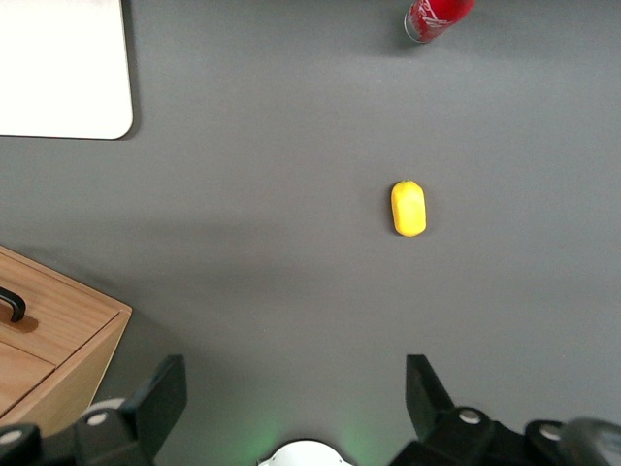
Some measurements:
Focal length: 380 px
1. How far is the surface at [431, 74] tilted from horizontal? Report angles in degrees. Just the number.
0
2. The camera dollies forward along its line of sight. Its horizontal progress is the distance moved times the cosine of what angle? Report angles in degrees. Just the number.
74
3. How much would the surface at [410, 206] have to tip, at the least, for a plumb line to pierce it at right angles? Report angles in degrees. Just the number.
4
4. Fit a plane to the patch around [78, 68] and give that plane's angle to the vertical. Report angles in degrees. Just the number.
89
